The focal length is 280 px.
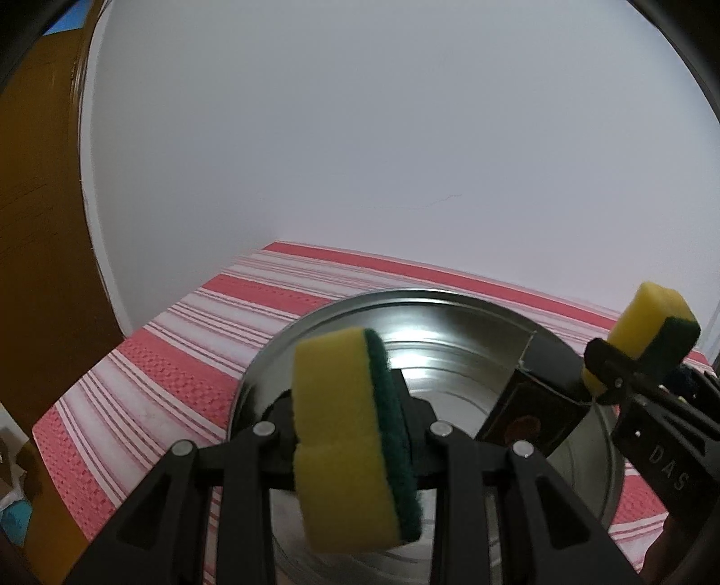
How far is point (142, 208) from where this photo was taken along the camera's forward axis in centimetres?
63.5

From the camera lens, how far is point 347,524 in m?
0.053

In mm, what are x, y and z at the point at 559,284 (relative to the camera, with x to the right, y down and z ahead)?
(381, -47, 407)

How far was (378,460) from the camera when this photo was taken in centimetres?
6.3

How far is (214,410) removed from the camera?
0.640 feet

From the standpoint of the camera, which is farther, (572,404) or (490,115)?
(490,115)

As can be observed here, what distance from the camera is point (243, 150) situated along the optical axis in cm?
46.8

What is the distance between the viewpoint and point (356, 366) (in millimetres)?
80

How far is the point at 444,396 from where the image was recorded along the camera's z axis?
22.1 cm

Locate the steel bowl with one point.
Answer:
(450,315)

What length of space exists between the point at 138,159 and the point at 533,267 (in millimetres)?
1049

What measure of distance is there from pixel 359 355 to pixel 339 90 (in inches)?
18.94

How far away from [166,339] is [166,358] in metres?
0.036

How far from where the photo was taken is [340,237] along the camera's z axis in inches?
20.13

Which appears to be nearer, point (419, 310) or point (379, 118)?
point (419, 310)

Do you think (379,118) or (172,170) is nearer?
(379,118)

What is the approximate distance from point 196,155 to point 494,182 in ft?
2.066

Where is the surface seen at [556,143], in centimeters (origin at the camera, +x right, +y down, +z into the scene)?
(32.4, -26.5, 29.1)
